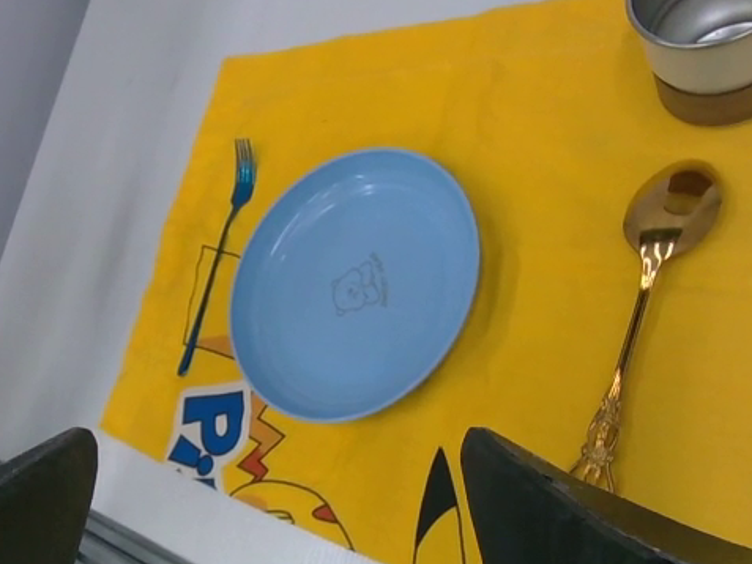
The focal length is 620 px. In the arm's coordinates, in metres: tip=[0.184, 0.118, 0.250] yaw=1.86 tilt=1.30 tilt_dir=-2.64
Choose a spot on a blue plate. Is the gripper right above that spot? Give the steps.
Blue plate: pixel (358, 273)
Where the gripper would land: (543, 517)
Offset right in the picture ≈ -0.105 m
Offset up in the picture ≈ 0.176 m
Picture right, in the arm's axes = (cos(yaw), sin(yaw)) = (cos(1.86), sin(1.86)) = (-0.285, 0.958)
Picture up, in the arm's axes = (-sin(yaw), cos(yaw)) = (-0.958, -0.285)
Move = offset right * picture right + offset up * picture up = -0.105 * (-0.285, 0.958) + 0.176 * (-0.958, -0.285) = (-0.139, -0.151) m
Goal = tip + move = (0.184, 0.118) + (-0.139, -0.151) = (0.045, -0.033) m
Length of the move = sqrt((-0.139)^2 + (-0.151)^2) = 0.205 m
Lined up (within 0.02 m)? 0.205 >= 0.02, so no
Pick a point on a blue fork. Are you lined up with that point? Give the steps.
Blue fork: pixel (246, 159)
Where the gripper would land: (543, 517)
Offset right in the picture ≈ -0.211 m
Offset up in the picture ≈ 0.319 m
Picture right, in the arm's axes = (cos(yaw), sin(yaw)) = (cos(1.86), sin(1.86)) = (-0.285, 0.958)
Picture up, in the arm's axes = (-sin(yaw), cos(yaw)) = (-0.958, -0.285)
Move = offset right * picture right + offset up * picture up = -0.211 * (-0.285, 0.958) + 0.319 * (-0.958, -0.285) = (-0.245, -0.293) m
Goal = tip + move = (0.184, 0.118) + (-0.245, -0.293) = (-0.061, -0.175) m
Length of the move = sqrt((-0.245)^2 + (-0.293)^2) = 0.382 m
Lined up (within 0.02 m)? 0.382 >= 0.02, so no
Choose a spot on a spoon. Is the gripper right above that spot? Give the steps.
Spoon: pixel (673, 213)
Where the gripper would land: (543, 517)
Offset right in the picture ≈ 0.090 m
Offset up in the picture ≈ 0.152 m
Picture right, in the arm's axes = (cos(yaw), sin(yaw)) = (cos(1.86), sin(1.86)) = (-0.285, 0.958)
Picture up, in the arm's axes = (-sin(yaw), cos(yaw)) = (-0.958, -0.285)
Move = offset right * picture right + offset up * picture up = 0.090 * (-0.285, 0.958) + 0.152 * (-0.958, -0.285) = (-0.171, 0.043) m
Goal = tip + move = (0.184, 0.118) + (-0.171, 0.043) = (0.013, 0.161) m
Length of the move = sqrt((-0.171)^2 + 0.043^2) = 0.176 m
Lined up (within 0.02 m)? 0.176 >= 0.02, so no
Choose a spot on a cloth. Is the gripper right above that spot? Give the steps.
Cloth: pixel (533, 100)
Where the gripper would land: (543, 517)
Offset right in the picture ≈ 0.030 m
Offset up in the picture ≈ 0.262 m
Picture right, in the arm's axes = (cos(yaw), sin(yaw)) = (cos(1.86), sin(1.86)) = (-0.285, 0.958)
Picture up, in the arm's axes = (-sin(yaw), cos(yaw)) = (-0.958, -0.285)
Move = offset right * picture right + offset up * picture up = 0.030 * (-0.285, 0.958) + 0.262 * (-0.958, -0.285) = (-0.260, -0.046) m
Goal = tip + move = (0.184, 0.118) + (-0.260, -0.046) = (-0.076, 0.072) m
Length of the move = sqrt((-0.260)^2 + (-0.046)^2) = 0.264 m
Lined up (within 0.02 m)? 0.264 >= 0.02, so no
